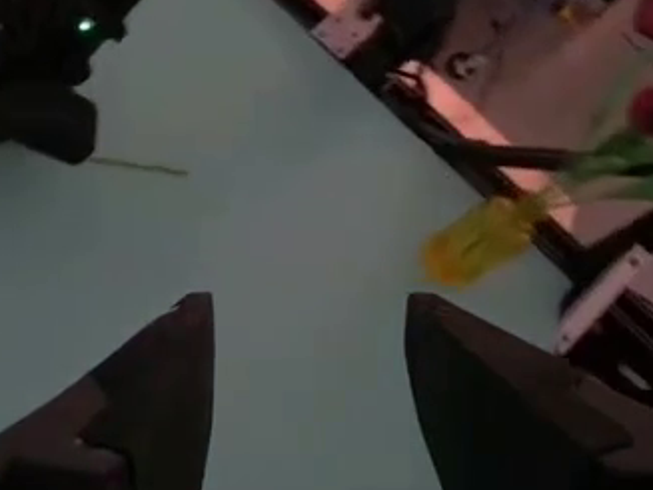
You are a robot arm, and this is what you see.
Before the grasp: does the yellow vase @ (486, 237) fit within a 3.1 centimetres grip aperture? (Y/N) N.
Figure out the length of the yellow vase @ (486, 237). It measures roughly 13.8 centimetres.
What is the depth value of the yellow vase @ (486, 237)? It's 66.1 centimetres away.
